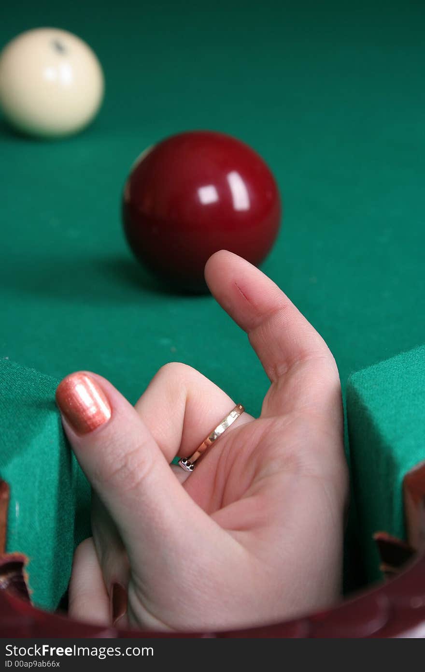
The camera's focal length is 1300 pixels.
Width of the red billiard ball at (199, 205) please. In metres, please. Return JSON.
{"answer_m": 0.063}
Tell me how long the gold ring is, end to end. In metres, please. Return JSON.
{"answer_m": 0.023}
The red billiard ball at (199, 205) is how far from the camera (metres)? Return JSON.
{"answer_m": 0.509}
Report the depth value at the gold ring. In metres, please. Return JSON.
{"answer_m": 0.341}
